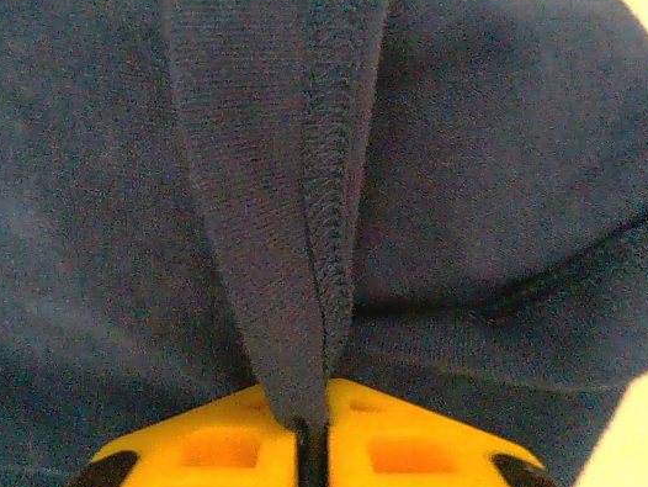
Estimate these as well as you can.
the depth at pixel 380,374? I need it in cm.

10.0

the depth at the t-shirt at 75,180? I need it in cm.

8.9

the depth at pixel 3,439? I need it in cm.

10.0

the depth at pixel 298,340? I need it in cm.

6.9

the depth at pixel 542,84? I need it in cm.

8.9

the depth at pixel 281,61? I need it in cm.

6.5

